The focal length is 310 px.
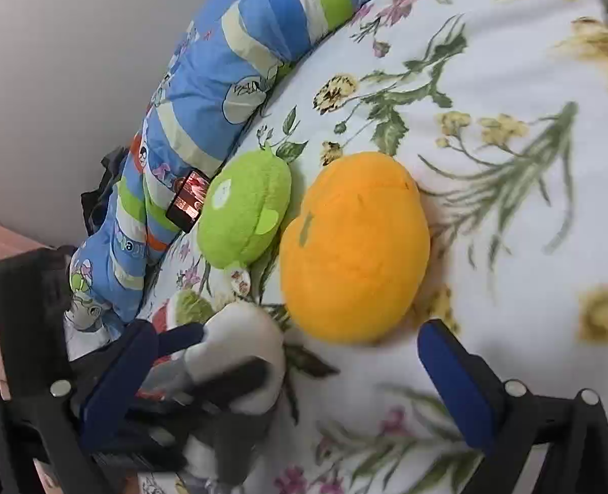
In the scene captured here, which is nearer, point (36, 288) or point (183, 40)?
point (36, 288)

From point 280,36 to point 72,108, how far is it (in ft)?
3.490

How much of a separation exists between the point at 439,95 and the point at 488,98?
0.169 ft

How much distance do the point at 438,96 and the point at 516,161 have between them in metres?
0.103

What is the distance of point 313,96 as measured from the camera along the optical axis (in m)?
0.427

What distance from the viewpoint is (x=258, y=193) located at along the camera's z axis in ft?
1.071

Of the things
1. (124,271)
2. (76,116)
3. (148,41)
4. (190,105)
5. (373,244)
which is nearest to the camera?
(373,244)

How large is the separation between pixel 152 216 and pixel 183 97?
1.035ft

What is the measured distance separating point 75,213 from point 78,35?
0.910 meters

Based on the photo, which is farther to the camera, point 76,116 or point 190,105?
point 76,116

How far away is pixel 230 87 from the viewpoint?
0.474 metres

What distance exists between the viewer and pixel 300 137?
41.2 centimetres

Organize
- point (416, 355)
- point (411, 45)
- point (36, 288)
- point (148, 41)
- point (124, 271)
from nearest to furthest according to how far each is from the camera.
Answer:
point (36, 288) < point (416, 355) < point (411, 45) < point (124, 271) < point (148, 41)

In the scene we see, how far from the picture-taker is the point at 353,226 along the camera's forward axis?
0.175 m

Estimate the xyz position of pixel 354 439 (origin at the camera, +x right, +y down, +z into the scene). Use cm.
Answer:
(4.1, 15.3, 21.0)

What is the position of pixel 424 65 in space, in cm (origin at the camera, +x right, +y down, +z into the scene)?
(12.3, -17.9, 25.6)

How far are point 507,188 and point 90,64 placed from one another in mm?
1327

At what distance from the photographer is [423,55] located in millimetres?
258

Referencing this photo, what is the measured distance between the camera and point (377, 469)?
184mm

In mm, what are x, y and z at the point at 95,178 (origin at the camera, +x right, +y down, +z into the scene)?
(-971, -310, 1184)

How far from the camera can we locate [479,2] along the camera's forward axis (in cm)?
20.2

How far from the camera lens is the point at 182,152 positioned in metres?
0.570

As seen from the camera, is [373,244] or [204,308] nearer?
[373,244]
